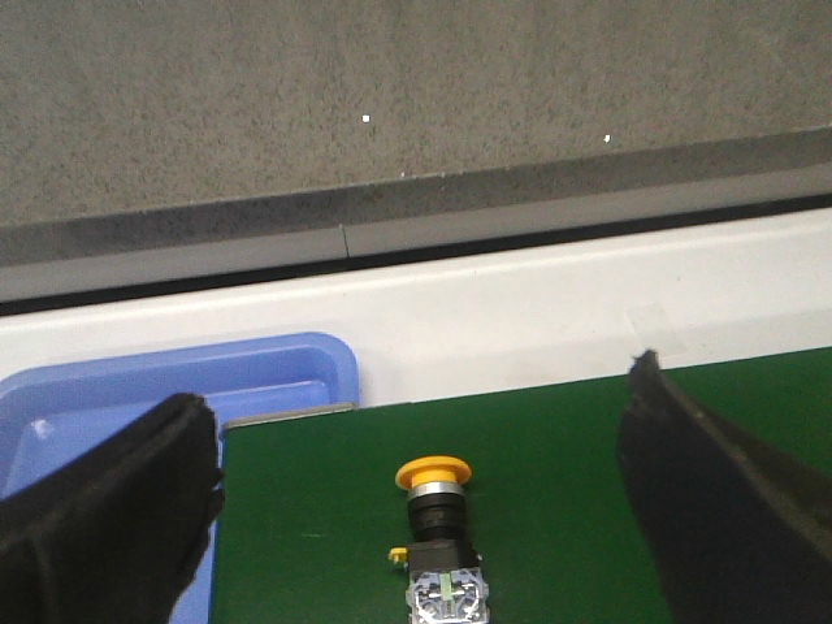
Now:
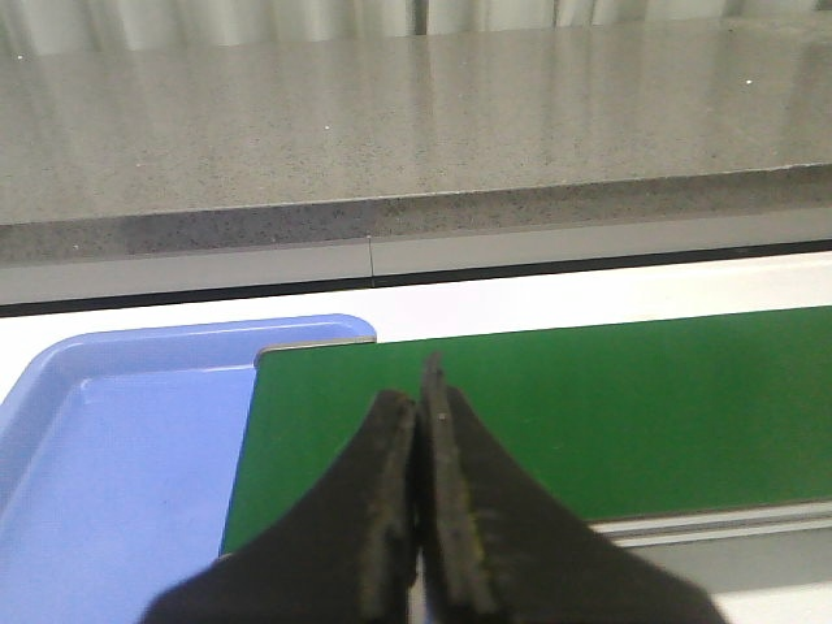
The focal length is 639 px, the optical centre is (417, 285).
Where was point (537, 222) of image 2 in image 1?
[535, 198]
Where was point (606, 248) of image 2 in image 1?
[612, 217]
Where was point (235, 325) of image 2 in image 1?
[196, 352]
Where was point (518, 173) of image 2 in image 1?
[513, 140]
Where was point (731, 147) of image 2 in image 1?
[766, 90]
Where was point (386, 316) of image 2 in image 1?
[366, 313]
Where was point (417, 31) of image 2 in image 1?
out of view
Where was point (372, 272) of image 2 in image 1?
[347, 253]
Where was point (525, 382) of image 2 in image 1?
[526, 468]
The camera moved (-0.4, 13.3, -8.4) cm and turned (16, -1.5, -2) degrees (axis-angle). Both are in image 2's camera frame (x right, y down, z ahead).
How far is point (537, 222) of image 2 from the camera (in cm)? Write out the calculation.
Same point in image 1: (535, 198)
Lens distortion: small
Without the rotation = (535, 198) rotated by (-16, 1.5, 2) degrees = (553, 382)
Shift in y = 382 − 222 = 160 px
Pixels from centre = 382 − 285 = 97 px
Depth = (focal length × move down − pixels from centre × move ahead) / shift = (639 × 13.3 − 97 × (-8.4)) / 160 = (8498.7 − (-814.8)) / 160 = 9313.5 / 160 = 58.2 cm
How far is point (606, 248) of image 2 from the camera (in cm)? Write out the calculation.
Same point in image 1: (612, 217)
Lens distortion: small
Without the rotation = (612, 217) rotated by (-16, 1.5, 2) degrees = (632, 404)
Shift in y = 404 − 248 = 156 px
Pixels from centre = 404 − 285 = 119 px
Depth = (focal length × move down − pixels from centre × move ahead) / shift = (639 × 13.3 − 119 × (-8.4)) / 156 = (8498.7 − (-999.6)) / 156 = 9498.3 / 156 = 60.9 cm
